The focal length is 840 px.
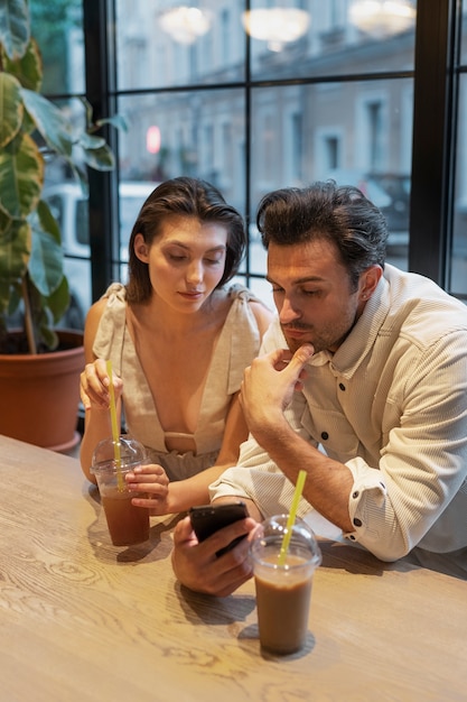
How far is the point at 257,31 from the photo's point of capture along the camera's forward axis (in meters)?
3.25

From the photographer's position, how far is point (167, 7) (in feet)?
11.9

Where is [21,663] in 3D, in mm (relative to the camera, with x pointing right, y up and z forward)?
(-296, -436, 1180)

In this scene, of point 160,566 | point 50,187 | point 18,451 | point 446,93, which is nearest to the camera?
point 160,566

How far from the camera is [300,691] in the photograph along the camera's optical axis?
1.11 m

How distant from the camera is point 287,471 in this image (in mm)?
1521

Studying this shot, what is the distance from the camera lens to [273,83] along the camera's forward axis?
10.1 ft

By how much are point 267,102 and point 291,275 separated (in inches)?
73.4

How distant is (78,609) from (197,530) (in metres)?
0.22

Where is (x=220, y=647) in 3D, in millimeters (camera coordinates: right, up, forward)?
(-19, -426, 1212)

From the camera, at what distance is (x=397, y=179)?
10.8 feet

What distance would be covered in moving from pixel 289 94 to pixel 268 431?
2.10 metres

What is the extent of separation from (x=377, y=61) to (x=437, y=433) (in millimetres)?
1922

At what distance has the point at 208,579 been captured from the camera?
1.33 meters

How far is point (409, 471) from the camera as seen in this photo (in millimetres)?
1483

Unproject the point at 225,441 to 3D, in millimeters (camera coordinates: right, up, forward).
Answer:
(-19, -217, 2029)

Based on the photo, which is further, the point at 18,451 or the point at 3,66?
the point at 3,66

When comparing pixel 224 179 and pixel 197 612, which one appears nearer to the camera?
pixel 197 612

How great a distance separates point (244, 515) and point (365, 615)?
24 centimetres

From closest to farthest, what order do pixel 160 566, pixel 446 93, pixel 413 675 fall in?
pixel 413 675 → pixel 160 566 → pixel 446 93

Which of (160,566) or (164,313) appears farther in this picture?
(164,313)

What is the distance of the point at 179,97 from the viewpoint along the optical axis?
11.9 ft

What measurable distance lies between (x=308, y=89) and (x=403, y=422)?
2093 millimetres
